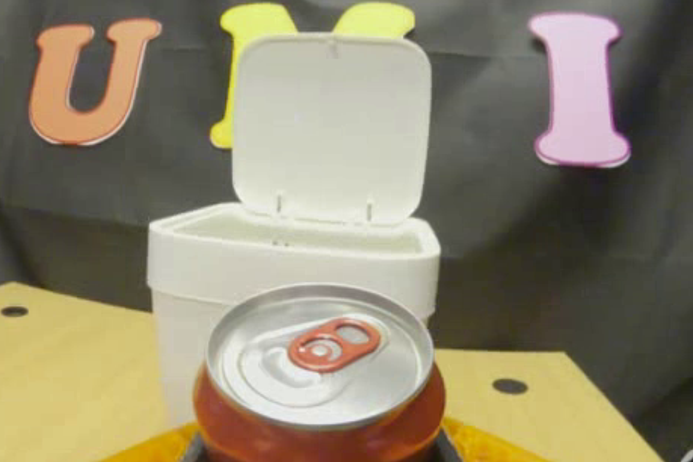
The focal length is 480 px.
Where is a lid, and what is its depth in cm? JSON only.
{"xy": [335, 88], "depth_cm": 44.8}
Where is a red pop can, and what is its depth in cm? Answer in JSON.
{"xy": [322, 390], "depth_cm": 10.5}
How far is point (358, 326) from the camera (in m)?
0.122
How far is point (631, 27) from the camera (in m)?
0.654
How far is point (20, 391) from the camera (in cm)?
49.2
